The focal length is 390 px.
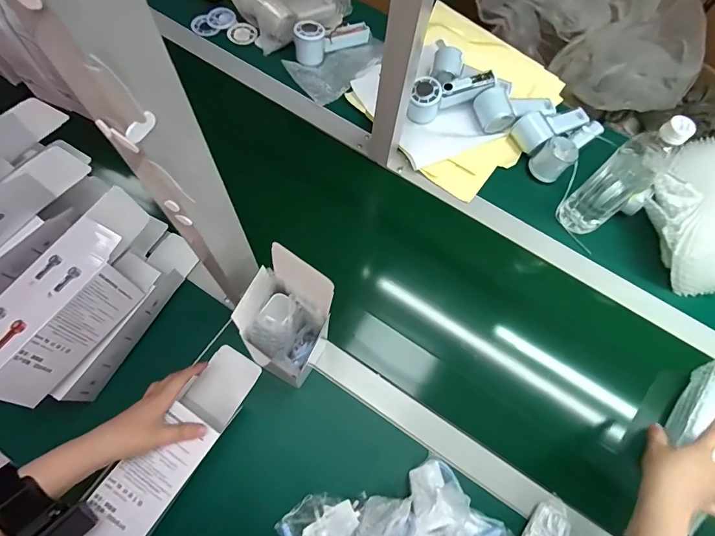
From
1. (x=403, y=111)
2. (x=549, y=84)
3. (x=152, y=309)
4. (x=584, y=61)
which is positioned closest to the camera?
(x=152, y=309)

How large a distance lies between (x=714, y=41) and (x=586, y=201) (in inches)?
51.28

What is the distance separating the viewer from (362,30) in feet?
2.502

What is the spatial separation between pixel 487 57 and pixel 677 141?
38.0cm

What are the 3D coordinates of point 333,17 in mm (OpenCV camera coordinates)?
(-48, -498, 775)

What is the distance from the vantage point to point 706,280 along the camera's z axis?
0.586 metres

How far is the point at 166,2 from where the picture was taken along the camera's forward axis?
80.0cm

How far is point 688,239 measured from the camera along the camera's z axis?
1.817 feet

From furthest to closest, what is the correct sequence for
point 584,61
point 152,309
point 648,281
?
point 584,61
point 648,281
point 152,309

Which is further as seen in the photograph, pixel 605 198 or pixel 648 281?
pixel 648 281

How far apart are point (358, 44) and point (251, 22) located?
8.33 inches

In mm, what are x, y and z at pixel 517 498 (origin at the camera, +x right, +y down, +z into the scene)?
(212, 306, 518)

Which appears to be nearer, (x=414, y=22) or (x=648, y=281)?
(x=414, y=22)

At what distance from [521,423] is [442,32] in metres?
0.743

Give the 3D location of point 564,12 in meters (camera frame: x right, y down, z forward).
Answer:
(0.643, -0.794, 1.213)

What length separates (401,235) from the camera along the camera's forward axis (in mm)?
1264

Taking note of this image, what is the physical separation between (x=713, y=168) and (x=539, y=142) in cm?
24.7

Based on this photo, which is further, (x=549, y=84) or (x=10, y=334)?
(x=549, y=84)

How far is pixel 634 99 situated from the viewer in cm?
114.8

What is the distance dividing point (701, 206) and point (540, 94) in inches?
12.95

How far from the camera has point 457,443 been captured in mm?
599

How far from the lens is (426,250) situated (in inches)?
49.95

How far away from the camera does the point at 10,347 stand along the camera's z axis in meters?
0.384
